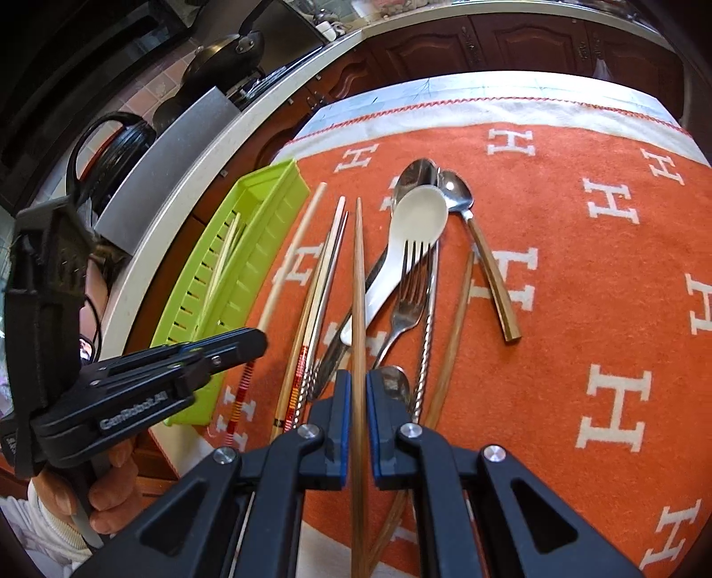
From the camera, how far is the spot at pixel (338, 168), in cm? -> 29 cm.
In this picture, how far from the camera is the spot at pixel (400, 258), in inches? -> Close to 7 in.
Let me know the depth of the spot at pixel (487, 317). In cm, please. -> About 15 cm.
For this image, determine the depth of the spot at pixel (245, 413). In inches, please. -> 8 in or so.
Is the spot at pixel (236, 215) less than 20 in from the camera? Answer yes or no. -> Yes.
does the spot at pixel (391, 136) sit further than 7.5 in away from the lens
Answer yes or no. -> Yes.
